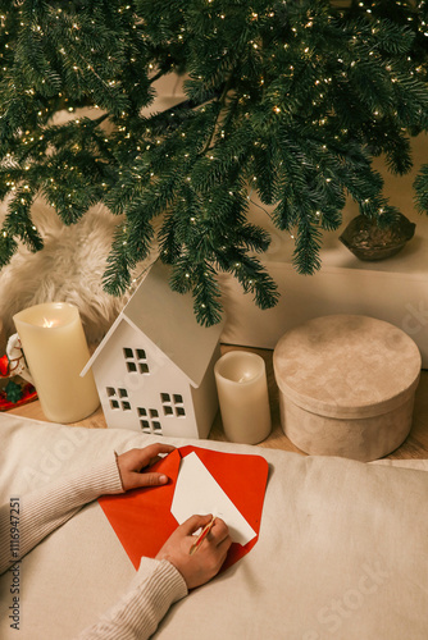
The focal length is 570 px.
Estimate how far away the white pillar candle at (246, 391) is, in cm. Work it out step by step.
Endpoints: (237, 350), (248, 444)
True size ≈ 19.5 cm
Apparent size = √((248 - 237)² + (444 - 350)²) = 95 px
Depth = focal length × true size / apparent size = 570 × 19.5 / 95 = 117.0 cm
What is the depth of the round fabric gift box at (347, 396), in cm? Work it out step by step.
Endpoints: (272, 367), (421, 367)
True size ≈ 28.6 cm
Apparent size = 421 - 272 = 149 px
Depth = focal length × true size / apparent size = 570 × 28.6 / 149 = 109.4 cm
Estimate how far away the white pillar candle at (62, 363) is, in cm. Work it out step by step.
Endpoints: (40, 304), (77, 422)
True size ≈ 26.8 cm
Apparent size = √((77 - 40)² + (422 - 304)²) = 124 px
Depth = focal length × true size / apparent size = 570 × 26.8 / 124 = 123.2 cm
